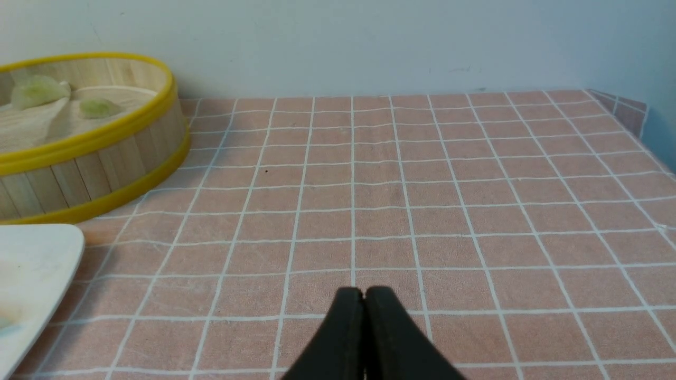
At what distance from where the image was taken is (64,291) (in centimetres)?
31.6

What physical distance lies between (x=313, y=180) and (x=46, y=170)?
218 mm

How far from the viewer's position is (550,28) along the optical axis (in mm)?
562

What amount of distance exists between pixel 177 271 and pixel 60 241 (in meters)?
0.090

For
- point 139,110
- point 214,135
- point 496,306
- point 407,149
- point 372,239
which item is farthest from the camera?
point 214,135

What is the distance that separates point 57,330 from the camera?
0.314 meters

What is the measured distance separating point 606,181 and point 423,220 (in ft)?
0.576

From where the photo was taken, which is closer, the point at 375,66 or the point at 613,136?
the point at 613,136

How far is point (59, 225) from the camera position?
367mm

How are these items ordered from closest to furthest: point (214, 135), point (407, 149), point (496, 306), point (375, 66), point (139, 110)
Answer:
point (496, 306) → point (139, 110) → point (407, 149) → point (214, 135) → point (375, 66)

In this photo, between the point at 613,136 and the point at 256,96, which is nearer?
the point at 613,136

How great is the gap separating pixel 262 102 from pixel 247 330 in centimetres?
36.3

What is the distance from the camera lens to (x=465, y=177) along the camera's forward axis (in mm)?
446

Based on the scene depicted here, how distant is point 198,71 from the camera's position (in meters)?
0.600

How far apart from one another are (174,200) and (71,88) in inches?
10.13

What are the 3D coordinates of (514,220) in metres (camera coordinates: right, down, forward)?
(0.135, 0.018, 0.390)

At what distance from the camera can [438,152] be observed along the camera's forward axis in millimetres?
486

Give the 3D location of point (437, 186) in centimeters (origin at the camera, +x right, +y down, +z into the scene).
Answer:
(8.1, -1.2, 43.6)

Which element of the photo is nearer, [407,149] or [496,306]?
[496,306]

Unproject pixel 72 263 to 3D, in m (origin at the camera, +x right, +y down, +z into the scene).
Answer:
(-0.191, 0.045, 0.335)

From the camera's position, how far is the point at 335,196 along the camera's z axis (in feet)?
1.407

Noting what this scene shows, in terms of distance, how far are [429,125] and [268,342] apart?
325 mm

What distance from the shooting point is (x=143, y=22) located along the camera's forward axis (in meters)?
0.567
